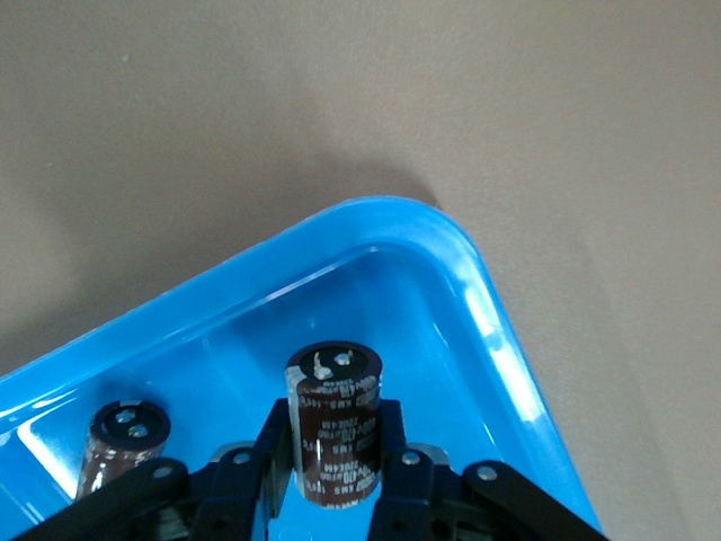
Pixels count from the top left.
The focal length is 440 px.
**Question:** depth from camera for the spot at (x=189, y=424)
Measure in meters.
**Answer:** 0.192 meters

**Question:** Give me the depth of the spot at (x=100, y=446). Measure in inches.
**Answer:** 6.6 inches

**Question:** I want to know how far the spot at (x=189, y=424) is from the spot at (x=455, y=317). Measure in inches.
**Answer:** 5.0 inches

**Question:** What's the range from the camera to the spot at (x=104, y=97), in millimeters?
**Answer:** 156 millimeters

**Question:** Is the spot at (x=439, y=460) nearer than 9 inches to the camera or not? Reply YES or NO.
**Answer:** YES

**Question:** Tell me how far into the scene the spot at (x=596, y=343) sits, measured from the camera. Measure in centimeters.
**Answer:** 18.2 centimeters

